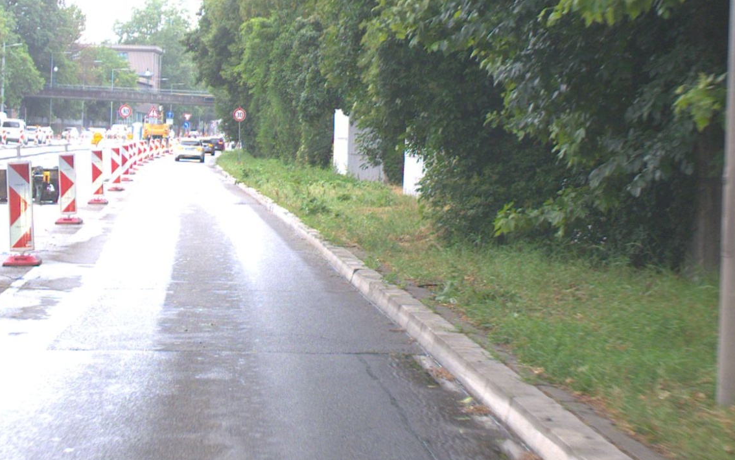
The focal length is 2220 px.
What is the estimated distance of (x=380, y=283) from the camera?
75.1 feet

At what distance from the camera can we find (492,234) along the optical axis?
86.4 feet

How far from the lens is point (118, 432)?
38.1ft

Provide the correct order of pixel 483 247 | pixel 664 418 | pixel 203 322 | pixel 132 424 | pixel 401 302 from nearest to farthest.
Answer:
pixel 664 418 < pixel 132 424 < pixel 203 322 < pixel 401 302 < pixel 483 247

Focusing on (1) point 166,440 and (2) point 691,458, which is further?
(1) point 166,440

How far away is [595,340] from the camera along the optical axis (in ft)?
48.2

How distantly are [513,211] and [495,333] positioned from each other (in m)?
10.2

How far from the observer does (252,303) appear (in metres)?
20.7

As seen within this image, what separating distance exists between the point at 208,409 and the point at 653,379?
2.52 meters

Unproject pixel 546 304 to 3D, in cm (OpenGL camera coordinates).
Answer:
(148, -61, -1856)

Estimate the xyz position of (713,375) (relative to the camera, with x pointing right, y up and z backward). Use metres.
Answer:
(1.97, -0.82, -12.79)

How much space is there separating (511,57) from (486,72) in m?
2.85

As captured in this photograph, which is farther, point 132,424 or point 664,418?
point 132,424

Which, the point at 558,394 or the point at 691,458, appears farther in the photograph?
the point at 558,394

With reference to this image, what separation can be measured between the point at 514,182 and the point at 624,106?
573 centimetres

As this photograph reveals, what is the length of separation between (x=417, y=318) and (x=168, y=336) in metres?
2.41

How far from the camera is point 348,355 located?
16.1m

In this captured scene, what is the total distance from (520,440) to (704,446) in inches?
61.7

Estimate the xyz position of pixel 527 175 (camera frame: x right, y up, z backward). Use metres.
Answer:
(1.92, 0.65, -26.68)

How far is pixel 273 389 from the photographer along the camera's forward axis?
1382cm

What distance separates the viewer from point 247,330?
18237 mm

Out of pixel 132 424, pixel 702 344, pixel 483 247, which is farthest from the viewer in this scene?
pixel 483 247

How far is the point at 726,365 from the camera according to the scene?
1311cm
